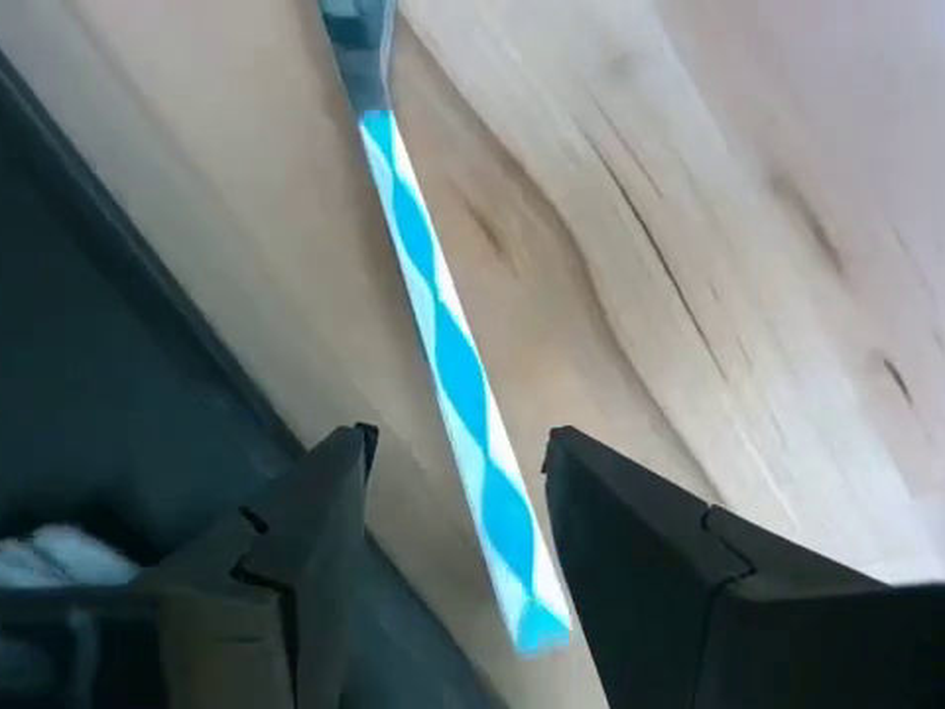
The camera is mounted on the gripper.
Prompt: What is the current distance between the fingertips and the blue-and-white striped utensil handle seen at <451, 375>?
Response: 25 millimeters

